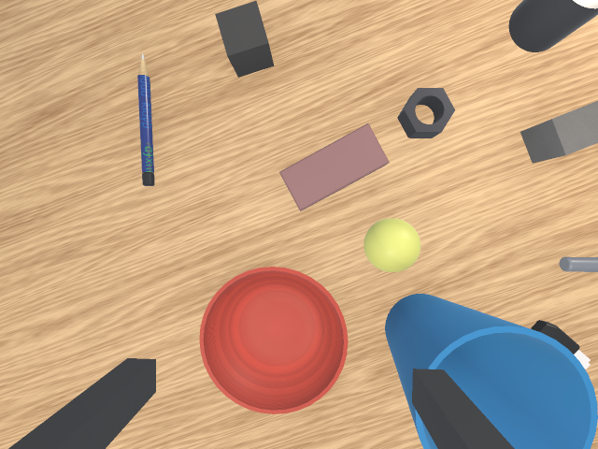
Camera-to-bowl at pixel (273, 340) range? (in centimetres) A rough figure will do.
23 centimetres
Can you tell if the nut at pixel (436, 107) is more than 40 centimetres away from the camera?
No
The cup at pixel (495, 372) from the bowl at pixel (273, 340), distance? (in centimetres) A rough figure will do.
16 centimetres
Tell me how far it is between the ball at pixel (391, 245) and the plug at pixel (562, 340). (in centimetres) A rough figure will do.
16 centimetres
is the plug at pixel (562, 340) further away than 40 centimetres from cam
No
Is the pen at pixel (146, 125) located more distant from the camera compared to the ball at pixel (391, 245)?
Yes
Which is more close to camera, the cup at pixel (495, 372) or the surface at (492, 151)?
The cup at pixel (495, 372)
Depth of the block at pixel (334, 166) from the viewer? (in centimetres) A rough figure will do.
21 centimetres
